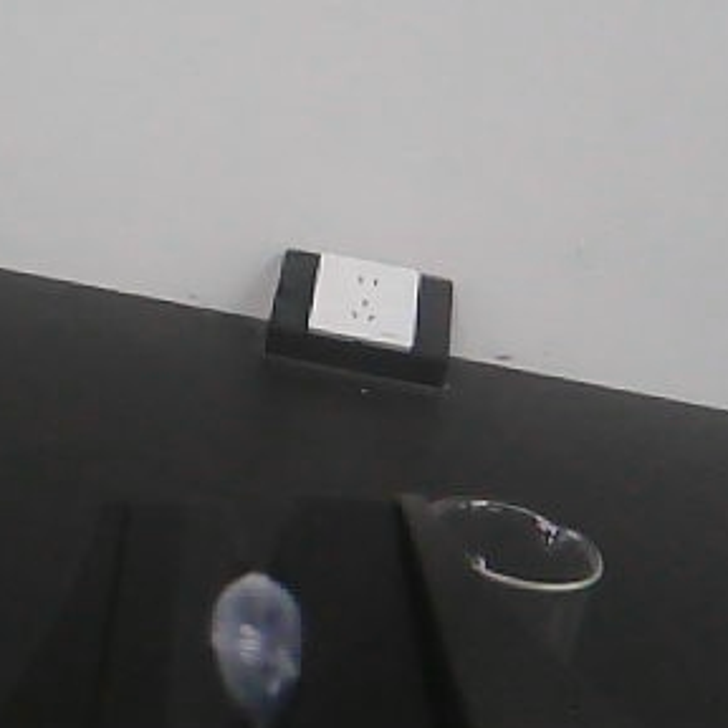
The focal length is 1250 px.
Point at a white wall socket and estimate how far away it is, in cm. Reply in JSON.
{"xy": [365, 299], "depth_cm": 102.2}
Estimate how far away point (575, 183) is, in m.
1.026
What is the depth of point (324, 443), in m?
0.853
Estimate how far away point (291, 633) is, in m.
0.095
